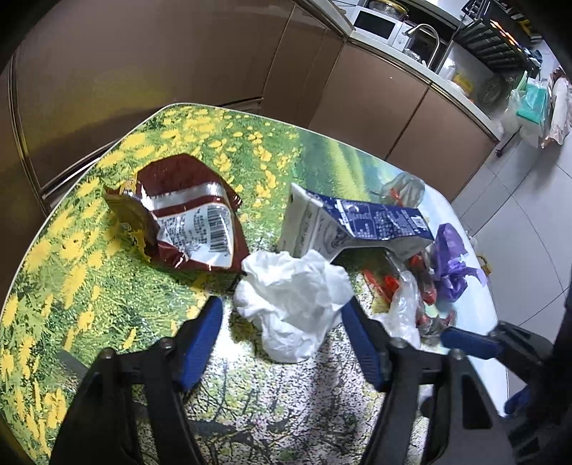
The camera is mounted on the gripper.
From the crumpled white tissue located at (289, 297), how far is the surface at (269, 70)?
590 millimeters
From the surface at (374, 168), how far is the surface at (195, 190)?
288 millimeters
From the surface at (178, 255), how far is the surface at (241, 136)?
197 millimeters
From the surface at (330, 322), how far is the surface at (408, 261)?
116 millimeters
